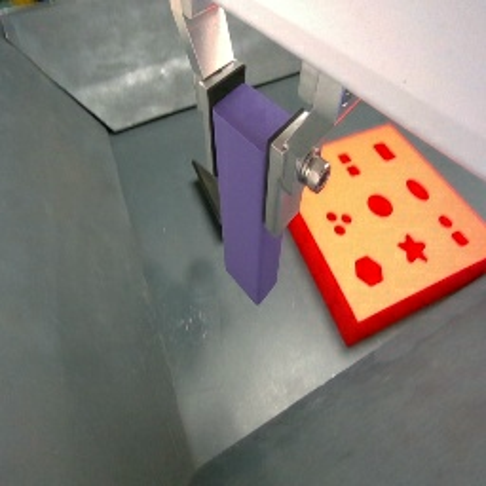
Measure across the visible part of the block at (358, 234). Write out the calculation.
Physical size ≈ 23.6 cm
Edge pixels: (307, 261), (449, 186)
Apparent size = √((449 - 307)² + (261 - 186)²) = 161 px
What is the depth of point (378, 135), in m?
0.505
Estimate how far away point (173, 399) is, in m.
0.330
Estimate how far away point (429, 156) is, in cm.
55.6
